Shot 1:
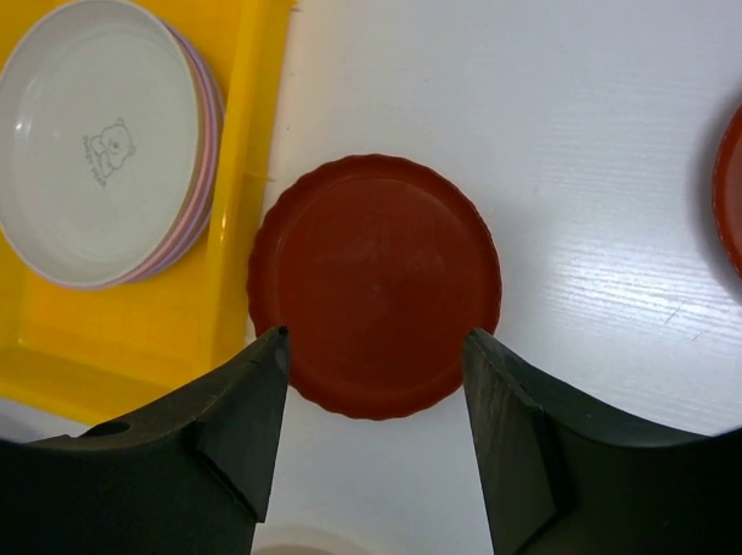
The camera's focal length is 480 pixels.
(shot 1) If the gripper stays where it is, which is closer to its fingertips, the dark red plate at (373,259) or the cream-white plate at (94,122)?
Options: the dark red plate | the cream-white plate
the dark red plate
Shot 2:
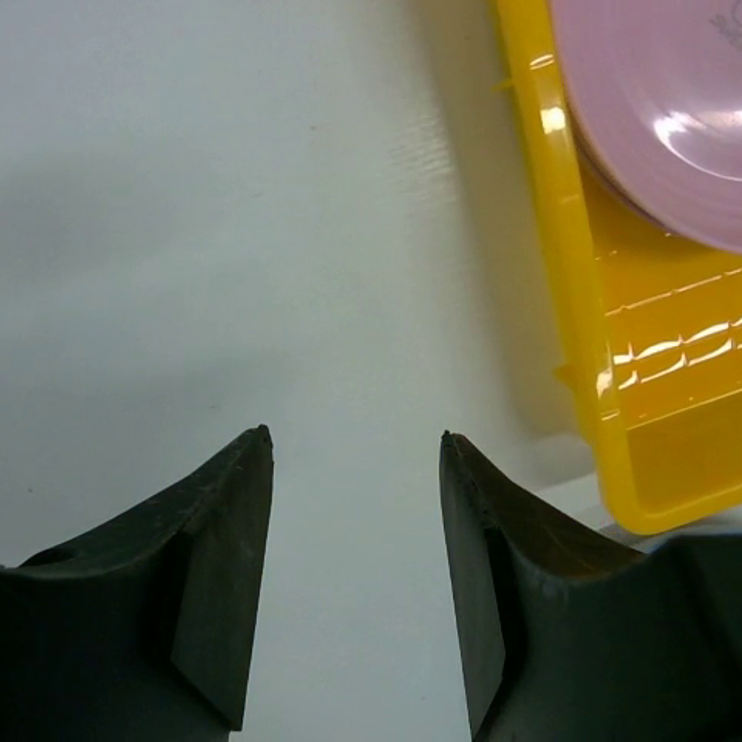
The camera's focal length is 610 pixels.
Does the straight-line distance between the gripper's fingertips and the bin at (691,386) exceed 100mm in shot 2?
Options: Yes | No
Yes
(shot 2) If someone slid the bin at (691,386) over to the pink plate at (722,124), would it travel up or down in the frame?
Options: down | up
up
